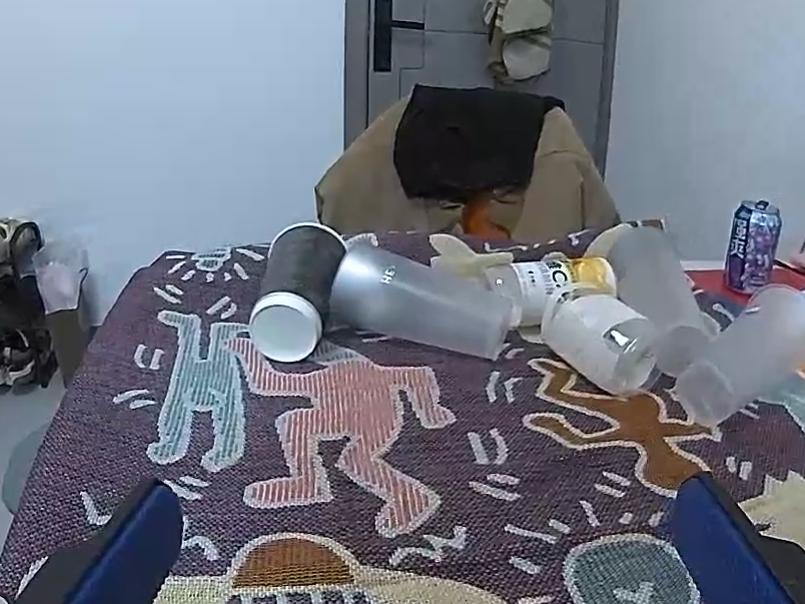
Would the black jacket located at (472, 158) take up less of the picture if it were relocated to the white lid located at (287, 328)'s position? Answer: no
To stop the white lid located at (287, 328) from being pushed sideways into the frosted cup located at (422, 311), which side of the white lid located at (287, 328) should a stopper go on, left or right, as the camera sees it? Answer: right
Is `depth(the white lid located at (287, 328)) - depth(the black jacket located at (472, 158))` positive or negative? Answer: negative
Scanning the photo from left to right, which object comes up first: the white lid located at (287, 328) or the frosted cup located at (422, 311)? Answer: the white lid
